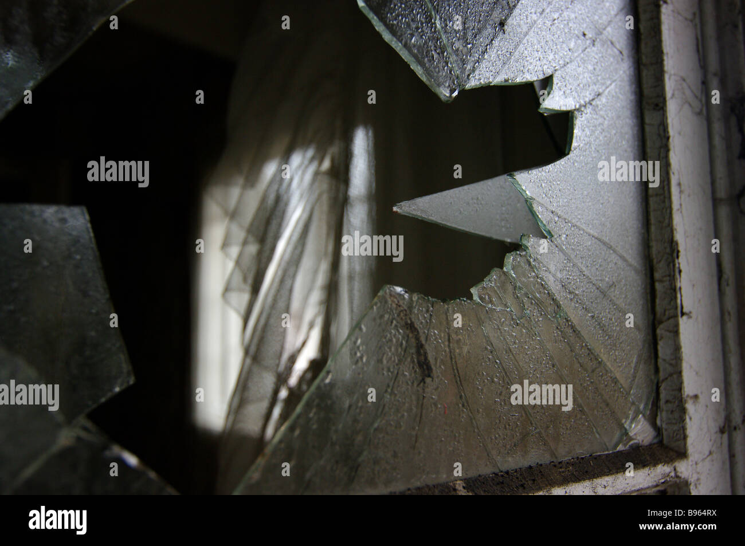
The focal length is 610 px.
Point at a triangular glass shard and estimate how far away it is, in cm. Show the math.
Position in the image: (478, 210)
Opposite edges: (393, 207), (533, 216)
Apparent size = √((533 - 393)² + (216 - 207)²) = 140 px
True size ≈ 11.0 cm
Depth = focal length · true size / apparent size = 610 · 11.0 / 140 = 47.9 cm
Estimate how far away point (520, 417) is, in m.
0.47
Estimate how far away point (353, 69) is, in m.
0.43
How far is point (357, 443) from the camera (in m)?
0.39
